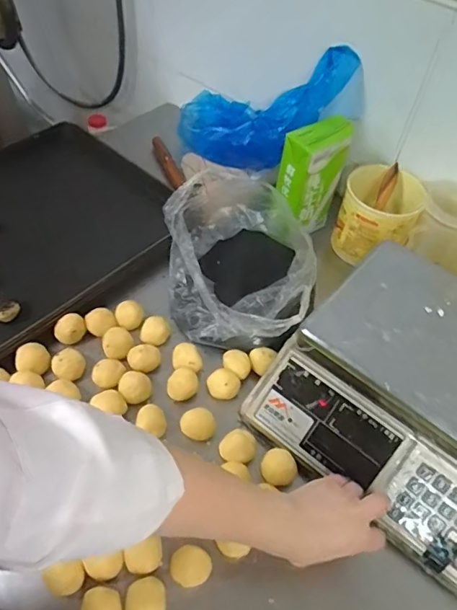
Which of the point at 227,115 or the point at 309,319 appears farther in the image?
the point at 227,115

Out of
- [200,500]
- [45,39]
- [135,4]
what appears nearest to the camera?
[200,500]

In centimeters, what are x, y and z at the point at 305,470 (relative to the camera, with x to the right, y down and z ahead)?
(9.4, 20.2, 58.2)

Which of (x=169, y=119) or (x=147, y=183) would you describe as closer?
(x=147, y=183)

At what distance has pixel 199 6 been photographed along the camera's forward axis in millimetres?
1024

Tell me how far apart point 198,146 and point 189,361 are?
0.512 metres

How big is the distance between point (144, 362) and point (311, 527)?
31.5 centimetres

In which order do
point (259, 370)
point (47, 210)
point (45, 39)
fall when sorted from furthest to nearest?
point (45, 39) > point (47, 210) > point (259, 370)

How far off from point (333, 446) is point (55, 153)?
2.299 ft

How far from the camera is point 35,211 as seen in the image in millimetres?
825

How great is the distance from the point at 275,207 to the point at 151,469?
1.727 ft

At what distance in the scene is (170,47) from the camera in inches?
43.62

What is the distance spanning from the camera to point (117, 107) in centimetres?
124.5

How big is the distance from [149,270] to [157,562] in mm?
430

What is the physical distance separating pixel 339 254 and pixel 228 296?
23.9 centimetres

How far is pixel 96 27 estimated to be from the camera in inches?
52.10

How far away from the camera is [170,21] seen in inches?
42.05

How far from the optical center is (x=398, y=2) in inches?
37.01

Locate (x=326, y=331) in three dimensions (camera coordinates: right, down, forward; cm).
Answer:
(12.2, 3.3, 59.5)

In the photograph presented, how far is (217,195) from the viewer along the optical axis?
72.6cm

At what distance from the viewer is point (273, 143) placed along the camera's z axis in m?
0.826

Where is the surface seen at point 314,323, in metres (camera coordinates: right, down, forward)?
(0.109, 0.023, 0.603)
